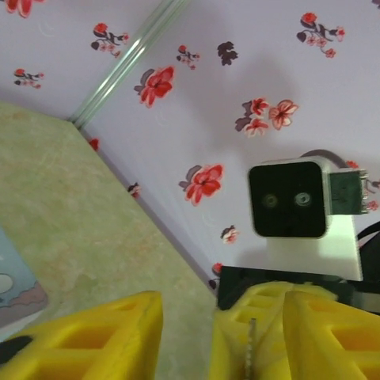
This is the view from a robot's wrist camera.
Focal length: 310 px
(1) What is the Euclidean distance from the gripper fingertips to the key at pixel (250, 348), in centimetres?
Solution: Around 2.2 centimetres to the key at pixel (250, 348).
